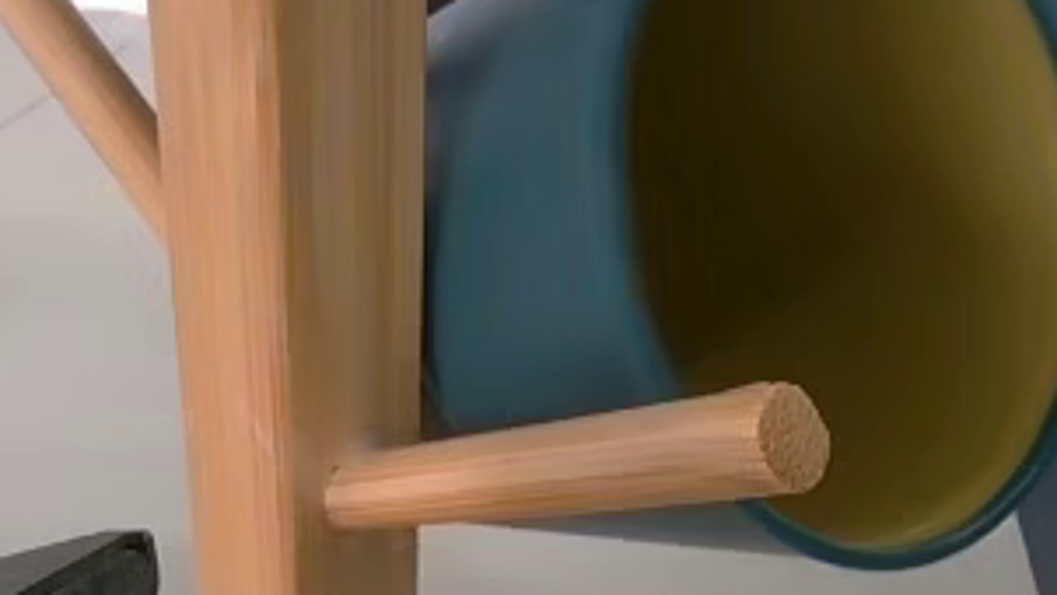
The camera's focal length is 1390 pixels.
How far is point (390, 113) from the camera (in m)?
0.143
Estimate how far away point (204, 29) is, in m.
0.134
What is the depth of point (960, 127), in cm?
17.4
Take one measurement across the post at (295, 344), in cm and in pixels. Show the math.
Physical span ≈ 2.6 cm
Edge pixels: (180, 344), (418, 344)
Apparent span = 418 - 180 = 238 px
